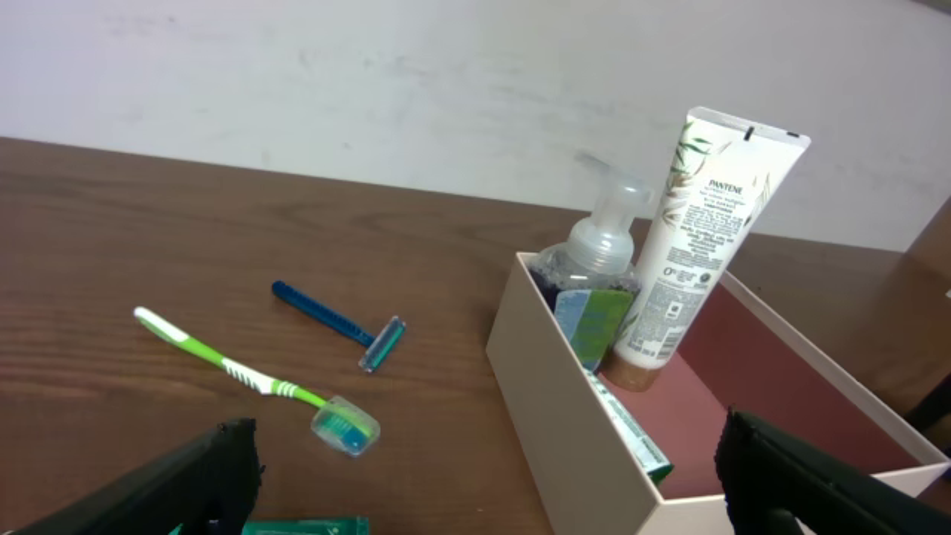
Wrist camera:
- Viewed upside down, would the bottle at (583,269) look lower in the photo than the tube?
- no
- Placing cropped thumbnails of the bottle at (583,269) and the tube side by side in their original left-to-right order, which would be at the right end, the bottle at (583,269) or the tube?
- the tube
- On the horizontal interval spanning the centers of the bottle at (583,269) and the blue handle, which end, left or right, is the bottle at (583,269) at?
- right
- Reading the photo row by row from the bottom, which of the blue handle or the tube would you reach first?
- the blue handle
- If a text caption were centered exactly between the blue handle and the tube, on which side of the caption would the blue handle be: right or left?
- left
